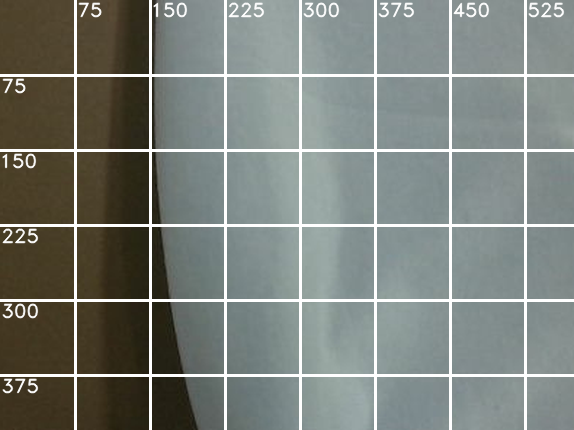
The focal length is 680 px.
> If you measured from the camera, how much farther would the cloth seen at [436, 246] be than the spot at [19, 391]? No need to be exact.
approx. 4 cm
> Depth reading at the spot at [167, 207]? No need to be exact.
approx. 18 cm
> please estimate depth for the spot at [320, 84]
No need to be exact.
approx. 20 cm
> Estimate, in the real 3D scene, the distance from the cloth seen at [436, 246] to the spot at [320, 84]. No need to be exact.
approx. 6 cm
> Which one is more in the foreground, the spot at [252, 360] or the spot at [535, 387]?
the spot at [252, 360]
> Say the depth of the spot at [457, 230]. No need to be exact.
approx. 20 cm
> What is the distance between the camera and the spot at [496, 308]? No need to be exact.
approx. 20 cm
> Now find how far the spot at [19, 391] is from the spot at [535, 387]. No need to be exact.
approx. 14 cm
